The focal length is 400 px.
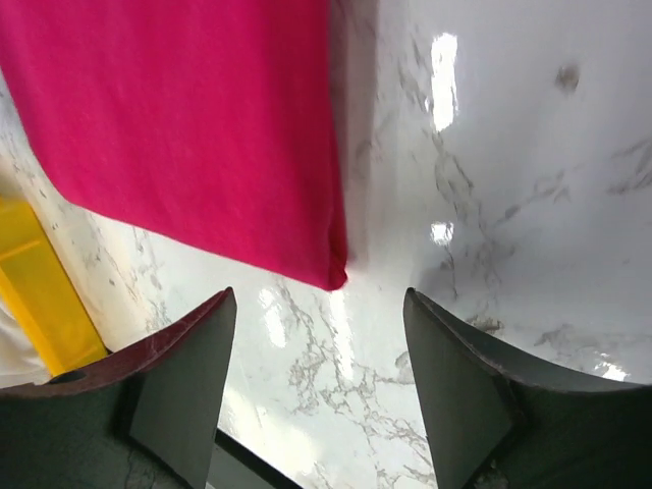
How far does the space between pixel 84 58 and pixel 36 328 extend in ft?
1.168

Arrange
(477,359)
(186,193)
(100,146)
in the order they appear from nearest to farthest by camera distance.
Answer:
(477,359)
(186,193)
(100,146)

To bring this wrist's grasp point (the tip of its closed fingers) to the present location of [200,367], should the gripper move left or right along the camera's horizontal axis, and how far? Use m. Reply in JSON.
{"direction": "left", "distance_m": 0.031}

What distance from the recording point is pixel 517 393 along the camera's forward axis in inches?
2.50

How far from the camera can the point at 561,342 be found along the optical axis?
127 millimetres

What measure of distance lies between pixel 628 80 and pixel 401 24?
0.057 m

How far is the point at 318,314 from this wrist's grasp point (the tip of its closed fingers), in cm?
5.0

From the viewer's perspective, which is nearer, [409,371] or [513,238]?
[513,238]

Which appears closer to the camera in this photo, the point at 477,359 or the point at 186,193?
the point at 477,359

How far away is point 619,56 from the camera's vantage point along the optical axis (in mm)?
87

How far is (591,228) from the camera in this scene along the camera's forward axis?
10.6 cm

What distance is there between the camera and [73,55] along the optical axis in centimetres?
18.5

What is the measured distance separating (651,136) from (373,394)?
6.24 inches

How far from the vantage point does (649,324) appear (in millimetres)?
109

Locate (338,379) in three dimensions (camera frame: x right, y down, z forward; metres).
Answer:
(0.008, 0.072, 0.214)

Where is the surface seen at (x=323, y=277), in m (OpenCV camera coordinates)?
(0.000, 0.013, 0.157)

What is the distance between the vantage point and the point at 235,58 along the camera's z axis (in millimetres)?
127

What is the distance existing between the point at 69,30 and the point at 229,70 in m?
0.105

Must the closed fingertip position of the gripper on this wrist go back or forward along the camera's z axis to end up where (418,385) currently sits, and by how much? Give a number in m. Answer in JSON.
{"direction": "back", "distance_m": 0.019}

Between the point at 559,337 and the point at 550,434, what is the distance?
0.276 feet

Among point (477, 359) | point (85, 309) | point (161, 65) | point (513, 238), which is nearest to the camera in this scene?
point (477, 359)

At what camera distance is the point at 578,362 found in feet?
0.414

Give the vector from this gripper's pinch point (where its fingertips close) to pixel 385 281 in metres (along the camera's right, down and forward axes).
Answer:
(0.027, -0.006, 0.011)

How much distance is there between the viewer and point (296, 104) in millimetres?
127

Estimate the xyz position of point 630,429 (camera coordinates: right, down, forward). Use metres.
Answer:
(0.034, 0.021, 0.044)

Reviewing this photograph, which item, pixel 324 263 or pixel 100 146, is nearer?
pixel 324 263

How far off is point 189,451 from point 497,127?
11.7cm
